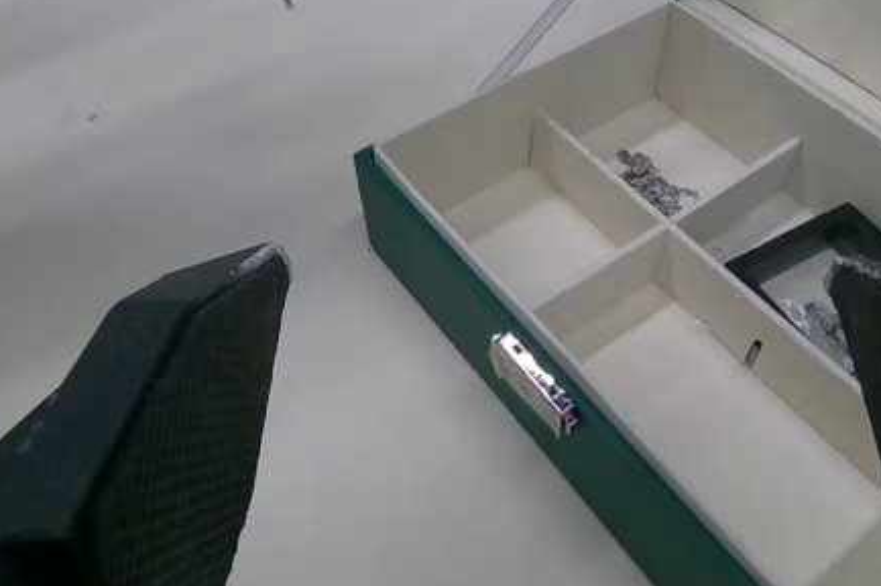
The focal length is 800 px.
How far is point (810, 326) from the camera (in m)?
0.305
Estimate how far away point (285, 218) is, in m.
0.352
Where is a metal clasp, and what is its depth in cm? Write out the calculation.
Location: (515, 367)
Edges: (491, 341), (574, 425)
Apparent size = √((574 - 491)² + (425 - 341)²) = 118 px
Physical size ≈ 3.6 cm
Distance from the camera = focal length · physical size / apparent size = 800 · 3.6 / 118 = 24.4 cm
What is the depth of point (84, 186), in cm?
36.5
